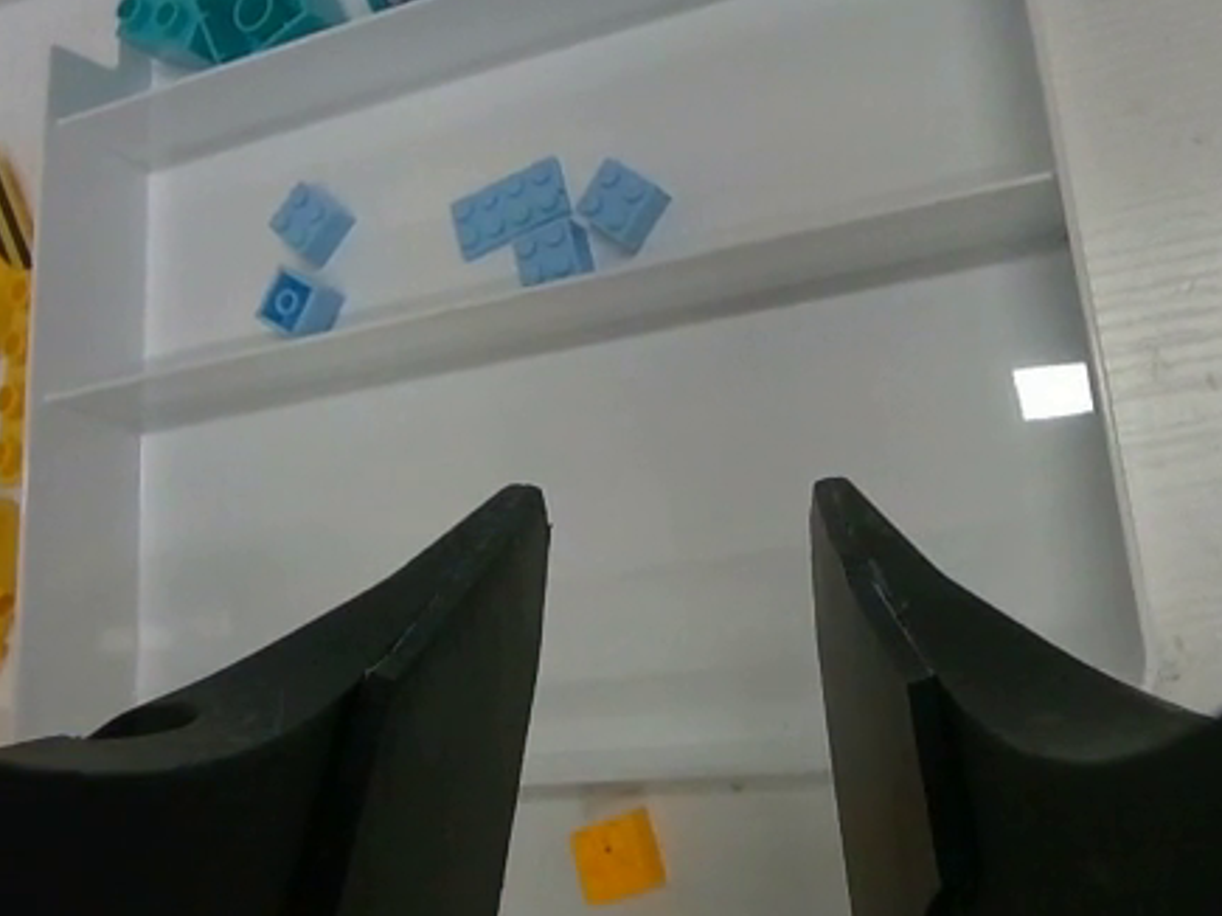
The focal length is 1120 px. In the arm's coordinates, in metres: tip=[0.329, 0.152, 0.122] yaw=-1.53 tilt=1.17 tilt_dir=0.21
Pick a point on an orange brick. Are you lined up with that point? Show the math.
Orange brick: at (619, 866)
Where the gripper would land, going straight down: (868, 561)
Gap right in the picture ~ -0.057 m
Gap up in the picture ~ -0.063 m
Picture right, in the arm's axes = (cos(yaw), sin(yaw)) = (cos(-1.53), sin(-1.53)) = (0.041, -0.999)
Picture up, in the arm's axes = (-sin(yaw), cos(yaw)) = (0.999, 0.041)
Move = gap right * picture right + gap up * picture up = -0.057 * (0.041, -0.999) + (-0.063) * (0.999, 0.041) = (-0.065, 0.054) m
Goal = tip + move = (0.329, 0.152) + (-0.065, 0.054) = (0.264, 0.206) m
Distance to move = sqrt((-0.065)**2 + 0.054**2) = 0.085 m
Lined up (within 0.02 m)? 0.085 >= 0.02, so no
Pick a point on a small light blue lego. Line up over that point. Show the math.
Small light blue lego: at (521, 200)
Where the gripper would land, going straight down: (868, 561)
Gap right in the picture ~ -0.083 m
Gap up in the picture ~ 0.093 m
Picture right, in the arm's axes = (cos(yaw), sin(yaw)) = (cos(-1.53), sin(-1.53)) = (0.041, -0.999)
Picture up, in the arm's axes = (-sin(yaw), cos(yaw)) = (0.999, 0.041)
Move = gap right * picture right + gap up * picture up = -0.083 * (0.041, -0.999) + 0.093 * (0.999, 0.041) = (0.090, 0.087) m
Goal = tip + move = (0.329, 0.152) + (0.090, 0.087) = (0.419, 0.239) m
Distance to move = sqrt(0.090**2 + 0.087**2) = 0.125 m
Lined up to begin with (within 0.02 m)? 0.125 >= 0.02, so no
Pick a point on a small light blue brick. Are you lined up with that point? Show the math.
Small light blue brick: at (619, 200)
Where the gripper would land, going straight down: (868, 561)
Gap right in the picture ~ -0.053 m
Gap up in the picture ~ 0.085 m
Picture right, in the arm's axes = (cos(yaw), sin(yaw)) = (cos(-1.53), sin(-1.53)) = (0.041, -0.999)
Picture up, in the arm's axes = (-sin(yaw), cos(yaw)) = (0.999, 0.041)
Move = gap right * picture right + gap up * picture up = -0.053 * (0.041, -0.999) + 0.085 * (0.999, 0.041) = (0.083, 0.056) m
Goal = tip + move = (0.329, 0.152) + (0.083, 0.056) = (0.412, 0.208) m
Distance to move = sqrt(0.083**2 + 0.056**2) = 0.100 m
Lined up (within 0.02 m)? 0.100 >= 0.02, so no
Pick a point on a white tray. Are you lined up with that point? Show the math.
White tray: at (802, 51)
Where the gripper would land, going straight down: (868, 561)
Gap right in the picture ~ -0.009 m
Gap up in the picture ~ 0.120 m
Picture right, in the arm's axes = (cos(yaw), sin(yaw)) = (cos(-1.53), sin(-1.53)) = (0.041, -0.999)
Picture up, in the arm's axes = (-sin(yaw), cos(yaw)) = (0.999, 0.041)
Move = gap right * picture right + gap up * picture up = -0.009 * (0.041, -0.999) + 0.120 * (0.999, 0.041) = (0.120, 0.014) m
Goal = tip + move = (0.329, 0.152) + (0.120, 0.014) = (0.449, 0.166) m
Distance to move = sqrt(0.120**2 + 0.014**2) = 0.121 m
Lined up (within 0.02 m)? 0.121 >= 0.02, so no
